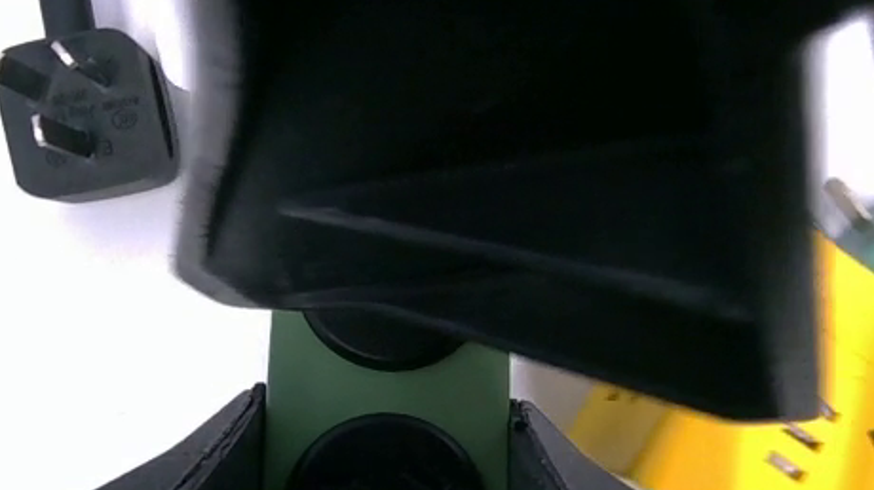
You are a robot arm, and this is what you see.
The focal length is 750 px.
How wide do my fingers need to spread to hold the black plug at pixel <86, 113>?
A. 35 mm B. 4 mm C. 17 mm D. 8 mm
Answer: A
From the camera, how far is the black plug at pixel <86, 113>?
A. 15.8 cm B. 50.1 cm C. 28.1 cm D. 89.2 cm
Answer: A
